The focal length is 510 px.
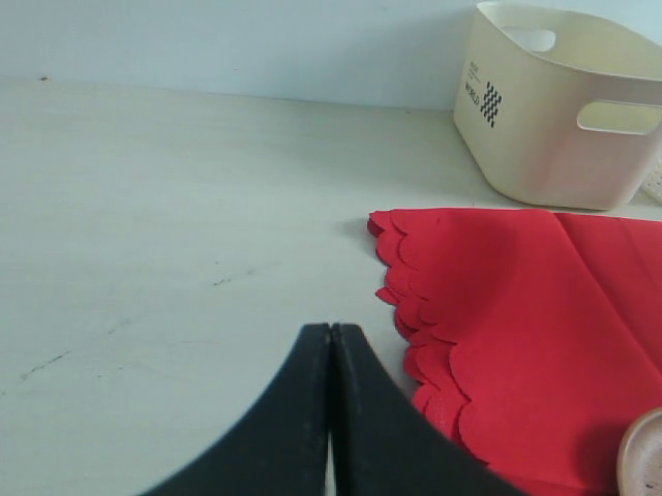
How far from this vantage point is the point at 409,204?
49.1 centimetres

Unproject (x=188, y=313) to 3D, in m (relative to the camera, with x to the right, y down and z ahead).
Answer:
(-0.095, 0.060, 0.347)

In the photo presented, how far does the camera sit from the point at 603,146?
45.1cm

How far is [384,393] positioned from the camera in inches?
3.37

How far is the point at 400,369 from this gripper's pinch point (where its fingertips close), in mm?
222

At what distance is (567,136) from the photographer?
452 millimetres

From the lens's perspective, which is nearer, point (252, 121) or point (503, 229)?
point (503, 229)

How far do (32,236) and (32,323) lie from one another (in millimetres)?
95

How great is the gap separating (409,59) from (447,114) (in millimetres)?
93

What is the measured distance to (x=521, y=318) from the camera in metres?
0.360

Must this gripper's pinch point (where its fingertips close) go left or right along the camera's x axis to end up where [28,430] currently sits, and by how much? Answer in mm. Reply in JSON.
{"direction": "left", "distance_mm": 160}

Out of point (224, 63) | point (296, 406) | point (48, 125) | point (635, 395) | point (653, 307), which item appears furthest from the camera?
point (224, 63)

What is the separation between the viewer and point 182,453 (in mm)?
270

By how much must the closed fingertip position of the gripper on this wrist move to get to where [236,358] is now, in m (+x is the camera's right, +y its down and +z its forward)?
(-0.060, 0.052, 0.202)

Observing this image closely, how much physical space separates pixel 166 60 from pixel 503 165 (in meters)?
0.412

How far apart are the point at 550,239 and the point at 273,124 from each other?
0.330 m

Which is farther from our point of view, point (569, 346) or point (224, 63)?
point (224, 63)

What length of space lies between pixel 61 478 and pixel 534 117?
442 mm

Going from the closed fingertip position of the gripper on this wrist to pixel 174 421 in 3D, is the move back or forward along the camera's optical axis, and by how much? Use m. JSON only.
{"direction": "forward", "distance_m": 0.164}

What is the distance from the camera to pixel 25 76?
624mm

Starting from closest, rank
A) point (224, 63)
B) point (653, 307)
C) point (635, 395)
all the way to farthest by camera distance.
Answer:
point (635, 395)
point (653, 307)
point (224, 63)

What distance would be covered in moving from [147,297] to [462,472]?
0.326 m

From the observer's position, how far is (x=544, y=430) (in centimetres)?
29.6

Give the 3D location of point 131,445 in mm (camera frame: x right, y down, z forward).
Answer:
(-103, 116, 270)

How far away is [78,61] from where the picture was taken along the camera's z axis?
2.020ft

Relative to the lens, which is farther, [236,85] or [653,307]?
[236,85]

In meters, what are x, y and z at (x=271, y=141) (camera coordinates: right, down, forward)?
(-0.064, -0.094, 0.566)
